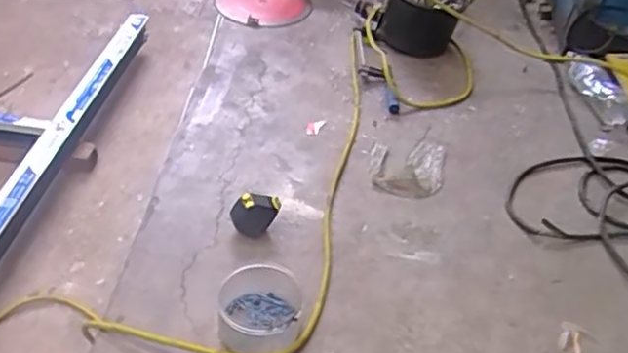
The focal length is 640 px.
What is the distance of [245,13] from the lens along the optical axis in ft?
5.14

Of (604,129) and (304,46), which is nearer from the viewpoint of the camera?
(604,129)

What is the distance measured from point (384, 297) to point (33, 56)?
1.49 metres

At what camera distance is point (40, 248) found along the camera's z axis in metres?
1.31

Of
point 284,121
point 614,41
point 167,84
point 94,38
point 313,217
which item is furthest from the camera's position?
point 94,38

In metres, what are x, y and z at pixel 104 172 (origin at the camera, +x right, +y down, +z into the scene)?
(-0.499, -0.010, 1.502)

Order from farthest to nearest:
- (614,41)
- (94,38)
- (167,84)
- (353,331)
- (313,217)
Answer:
(94,38), (167,84), (614,41), (313,217), (353,331)

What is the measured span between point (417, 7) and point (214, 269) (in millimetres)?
838

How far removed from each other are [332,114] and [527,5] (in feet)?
2.37

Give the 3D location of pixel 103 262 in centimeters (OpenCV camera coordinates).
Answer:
(-42.0, 17.2, 125.7)

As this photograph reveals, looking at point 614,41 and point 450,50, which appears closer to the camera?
point 614,41

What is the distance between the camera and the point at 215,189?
105.3 centimetres

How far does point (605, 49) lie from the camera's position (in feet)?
4.47

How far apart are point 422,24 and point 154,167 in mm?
704

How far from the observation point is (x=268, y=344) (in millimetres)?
812

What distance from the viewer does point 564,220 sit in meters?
1.01

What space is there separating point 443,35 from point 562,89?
0.948 feet

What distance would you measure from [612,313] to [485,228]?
21.5cm

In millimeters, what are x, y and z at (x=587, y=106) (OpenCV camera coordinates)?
(537, -137, 1272)

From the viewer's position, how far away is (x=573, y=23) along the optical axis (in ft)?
4.53

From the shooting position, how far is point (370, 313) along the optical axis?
2.857ft

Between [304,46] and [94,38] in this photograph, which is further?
[94,38]

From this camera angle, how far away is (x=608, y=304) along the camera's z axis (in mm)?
898
